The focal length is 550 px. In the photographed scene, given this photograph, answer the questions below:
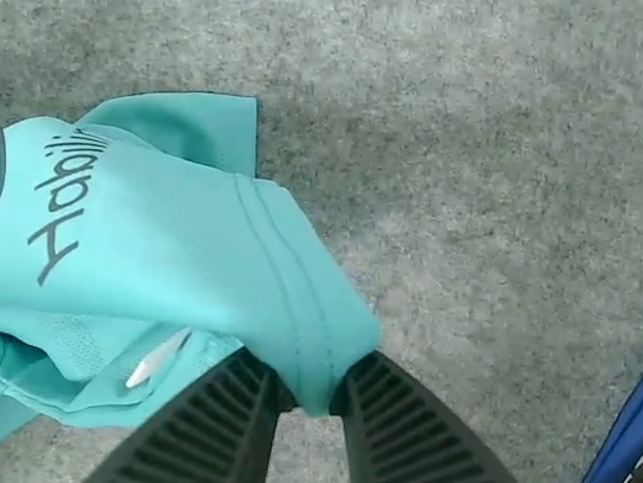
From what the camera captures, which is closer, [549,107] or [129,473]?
[129,473]

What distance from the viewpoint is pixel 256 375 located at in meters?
0.116

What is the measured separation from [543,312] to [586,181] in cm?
6.8

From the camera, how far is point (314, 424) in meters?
0.274

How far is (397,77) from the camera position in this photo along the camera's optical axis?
0.877ft

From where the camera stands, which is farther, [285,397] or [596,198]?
[596,198]

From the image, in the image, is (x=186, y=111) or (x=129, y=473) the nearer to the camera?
(x=129, y=473)

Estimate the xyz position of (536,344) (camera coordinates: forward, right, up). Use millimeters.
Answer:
(271, 107, -51)

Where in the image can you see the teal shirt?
(170, 251)

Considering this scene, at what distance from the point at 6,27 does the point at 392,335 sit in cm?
23.1

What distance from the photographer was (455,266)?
0.270 metres

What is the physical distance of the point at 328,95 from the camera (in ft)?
0.878

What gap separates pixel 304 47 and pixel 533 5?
0.112 metres

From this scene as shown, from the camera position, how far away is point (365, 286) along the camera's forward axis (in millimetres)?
271

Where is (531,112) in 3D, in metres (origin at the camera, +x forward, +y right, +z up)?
(0.267, 0.102, 0.063)

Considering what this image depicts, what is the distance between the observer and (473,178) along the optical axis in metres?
0.268

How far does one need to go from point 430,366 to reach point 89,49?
221 mm

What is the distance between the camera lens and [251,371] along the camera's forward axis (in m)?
0.116
